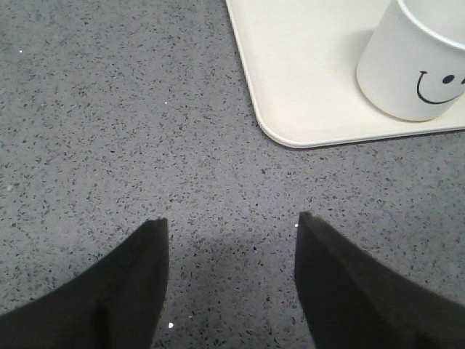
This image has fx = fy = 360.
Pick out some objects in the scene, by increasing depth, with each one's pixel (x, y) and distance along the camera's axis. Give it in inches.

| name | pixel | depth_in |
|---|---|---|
| white smiley face cup | [412, 67] | 10.2 |
| cream rectangular tray | [299, 58] | 13.2 |

